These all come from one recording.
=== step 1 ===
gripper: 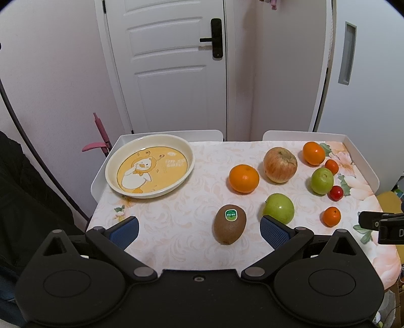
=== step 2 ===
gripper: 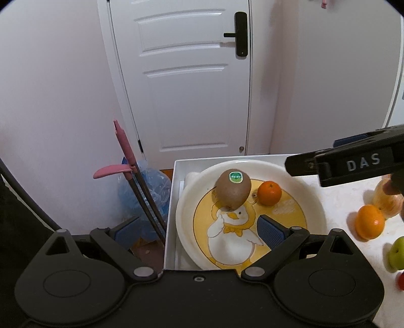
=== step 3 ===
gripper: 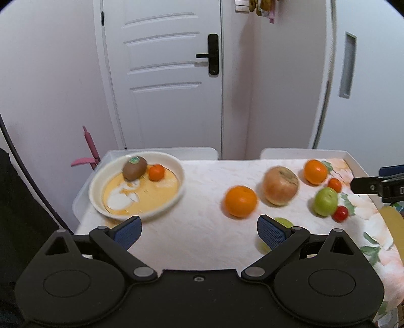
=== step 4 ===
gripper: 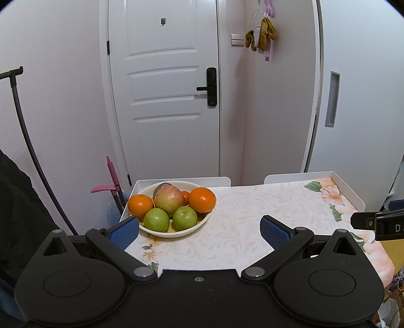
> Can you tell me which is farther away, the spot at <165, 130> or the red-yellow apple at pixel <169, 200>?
the spot at <165, 130>
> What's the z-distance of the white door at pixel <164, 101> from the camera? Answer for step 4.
roughly 124.9cm
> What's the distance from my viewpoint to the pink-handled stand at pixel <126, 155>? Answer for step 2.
roughly 41.1cm
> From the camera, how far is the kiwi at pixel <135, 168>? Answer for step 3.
roughly 38.6cm
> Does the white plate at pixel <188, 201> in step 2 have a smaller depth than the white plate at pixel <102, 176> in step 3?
yes
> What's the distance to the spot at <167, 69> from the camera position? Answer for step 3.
roughly 108.3cm
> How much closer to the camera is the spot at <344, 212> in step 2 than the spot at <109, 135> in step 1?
96.6cm
